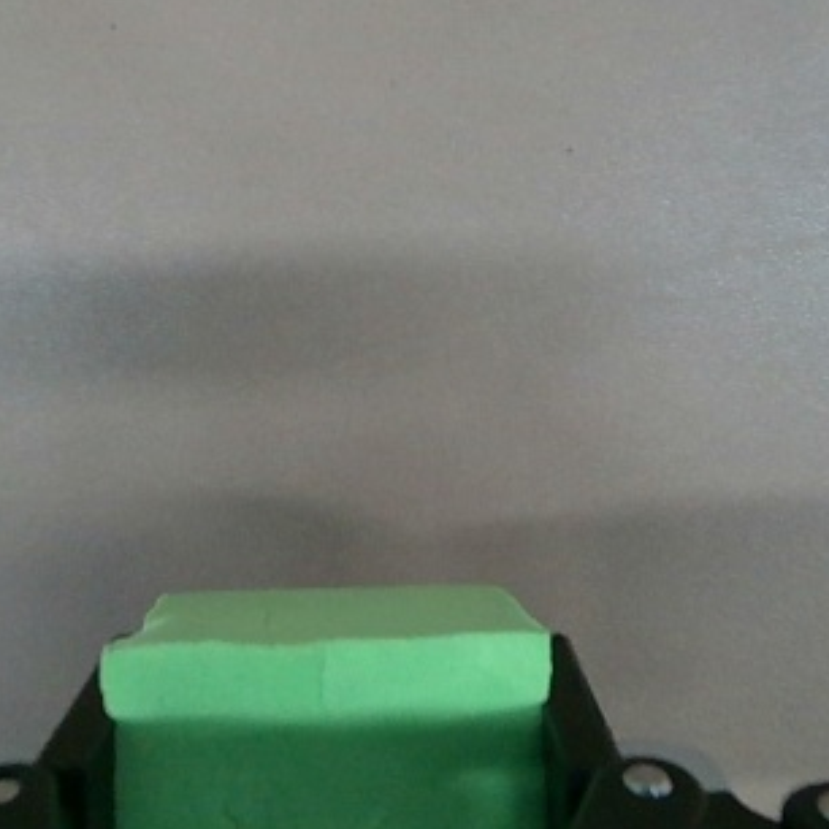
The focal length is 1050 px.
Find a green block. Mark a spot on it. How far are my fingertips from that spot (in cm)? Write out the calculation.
Where the fingertips would meet: at (343, 678), depth ≈ 16.4 cm
Green block: at (331, 754), depth ≈ 12.8 cm
Ahead = object depth - fingertip depth = 12.8 - 16.4 = -3.6 cm
Right of the fingertips ≈ 0.1 cm
Down from the fingertips ≈ -0.4 cm
Total distance = √(ahead² + right² + down²) = √((-3.6)² + 0.1² + (-0.4)²) = 3.6 cm
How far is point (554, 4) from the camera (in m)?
0.251
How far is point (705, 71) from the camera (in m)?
0.247
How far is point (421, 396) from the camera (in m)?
0.257
